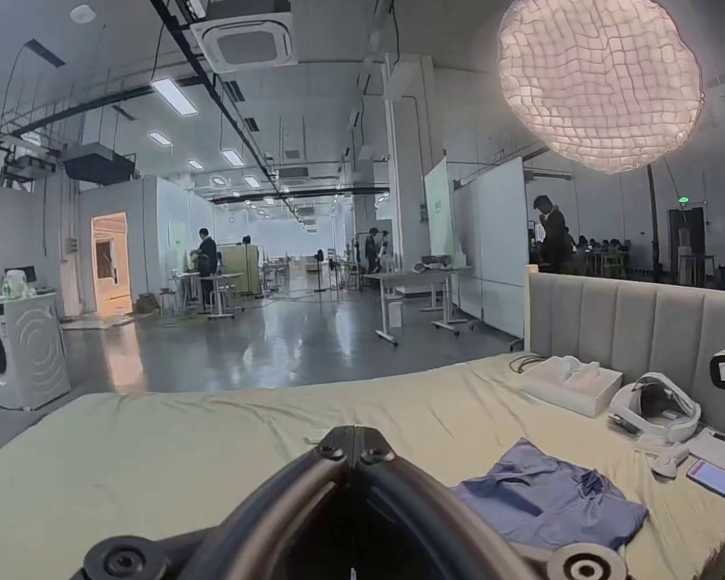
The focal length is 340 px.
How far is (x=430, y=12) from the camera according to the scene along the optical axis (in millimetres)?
4358

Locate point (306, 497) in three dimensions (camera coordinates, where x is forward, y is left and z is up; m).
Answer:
(0.075, 0.014, -0.053)

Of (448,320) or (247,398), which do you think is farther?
(448,320)

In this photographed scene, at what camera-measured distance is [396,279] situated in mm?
3565

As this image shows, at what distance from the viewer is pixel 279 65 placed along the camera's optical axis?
3.292 meters

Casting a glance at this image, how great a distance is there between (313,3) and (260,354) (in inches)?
211.92

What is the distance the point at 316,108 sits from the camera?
7267 millimetres

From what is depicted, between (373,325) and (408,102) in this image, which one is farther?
(408,102)

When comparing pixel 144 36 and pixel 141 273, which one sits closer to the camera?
pixel 144 36

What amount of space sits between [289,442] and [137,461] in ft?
1.362

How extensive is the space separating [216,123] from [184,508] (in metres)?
7.954

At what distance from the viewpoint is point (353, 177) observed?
7547mm

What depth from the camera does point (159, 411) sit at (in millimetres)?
977

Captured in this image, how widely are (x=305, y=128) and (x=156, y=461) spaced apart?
27.108ft

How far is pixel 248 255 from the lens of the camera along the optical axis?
22.393ft

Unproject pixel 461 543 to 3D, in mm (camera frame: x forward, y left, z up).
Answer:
(55, -20, -53)

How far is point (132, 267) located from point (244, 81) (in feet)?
15.572

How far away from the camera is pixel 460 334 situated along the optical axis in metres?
3.659

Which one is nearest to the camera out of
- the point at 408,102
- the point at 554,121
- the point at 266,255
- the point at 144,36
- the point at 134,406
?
the point at 134,406

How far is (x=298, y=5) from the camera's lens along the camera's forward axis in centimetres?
412.6

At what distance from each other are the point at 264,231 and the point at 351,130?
320.8 centimetres

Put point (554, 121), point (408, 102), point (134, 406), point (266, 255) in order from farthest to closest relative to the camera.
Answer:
point (266, 255)
point (408, 102)
point (554, 121)
point (134, 406)

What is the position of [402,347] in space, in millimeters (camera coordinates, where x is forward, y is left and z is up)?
(3348, -405, -584)
